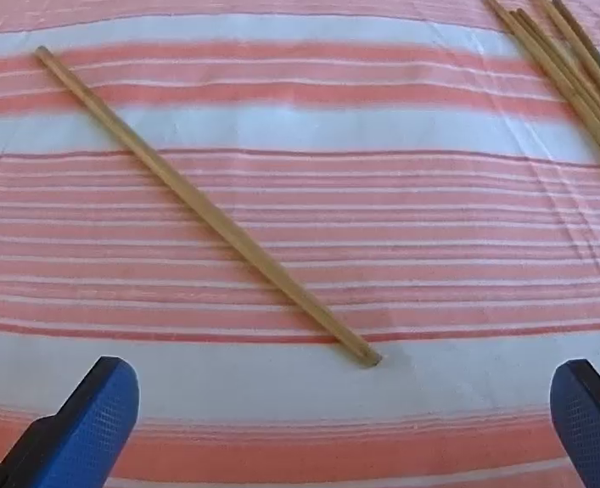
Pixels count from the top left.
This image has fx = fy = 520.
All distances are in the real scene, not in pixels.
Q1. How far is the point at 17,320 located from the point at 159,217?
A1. Around 0.064 metres.

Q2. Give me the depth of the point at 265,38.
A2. Close to 0.254 metres.

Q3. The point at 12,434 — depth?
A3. It's about 0.135 metres away.

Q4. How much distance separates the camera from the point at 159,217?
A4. 0.186 metres or so.

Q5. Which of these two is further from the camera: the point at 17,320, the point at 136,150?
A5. The point at 136,150, it's more distant.

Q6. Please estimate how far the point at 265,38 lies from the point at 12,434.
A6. Straight line: 0.213 metres.

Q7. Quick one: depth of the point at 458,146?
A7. Close to 0.211 metres.

